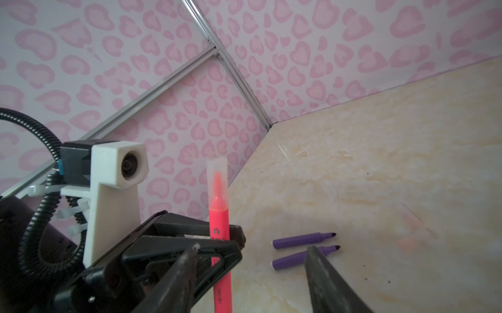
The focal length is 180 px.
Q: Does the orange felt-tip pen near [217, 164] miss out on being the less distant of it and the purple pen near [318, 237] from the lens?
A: no
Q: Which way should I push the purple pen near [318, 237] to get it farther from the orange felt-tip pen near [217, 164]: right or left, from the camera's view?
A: right
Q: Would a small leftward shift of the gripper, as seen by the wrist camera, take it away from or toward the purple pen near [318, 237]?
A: away from
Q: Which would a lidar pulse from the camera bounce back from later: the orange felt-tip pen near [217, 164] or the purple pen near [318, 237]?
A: the purple pen
